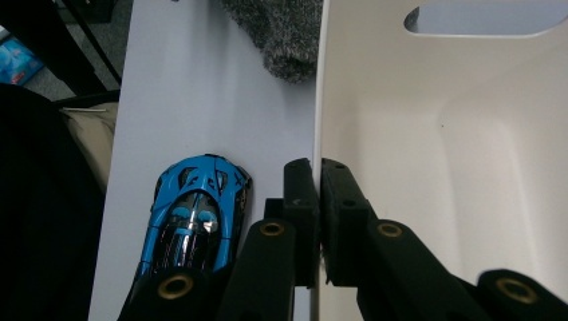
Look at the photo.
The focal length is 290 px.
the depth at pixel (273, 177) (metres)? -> ~0.241 m
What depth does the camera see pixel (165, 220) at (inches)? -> ~8.3 in
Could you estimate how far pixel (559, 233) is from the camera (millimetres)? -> ~198 mm
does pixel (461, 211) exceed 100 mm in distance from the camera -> yep
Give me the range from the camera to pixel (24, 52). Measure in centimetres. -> ~105.1 cm
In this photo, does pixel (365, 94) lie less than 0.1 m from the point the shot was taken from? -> nope
